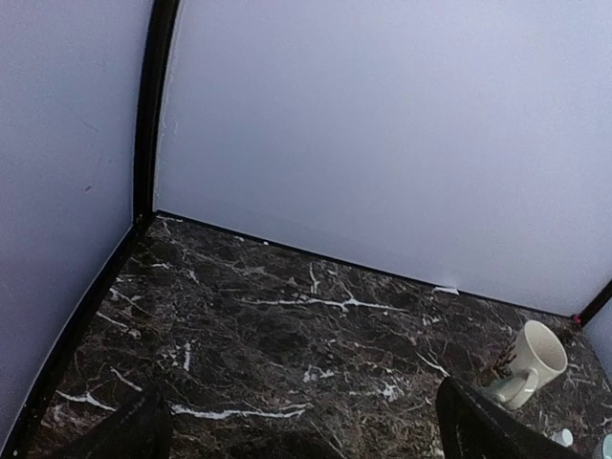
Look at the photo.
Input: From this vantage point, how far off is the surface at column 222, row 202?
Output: Approximately 0.563 m
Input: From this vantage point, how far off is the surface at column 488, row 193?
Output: Approximately 0.527 m
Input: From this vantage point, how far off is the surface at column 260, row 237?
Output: Approximately 0.599 m
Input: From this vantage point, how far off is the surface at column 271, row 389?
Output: Approximately 0.355 m
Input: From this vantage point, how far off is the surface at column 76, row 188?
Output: Approximately 0.334 m
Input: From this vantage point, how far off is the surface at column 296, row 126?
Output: Approximately 0.483 m
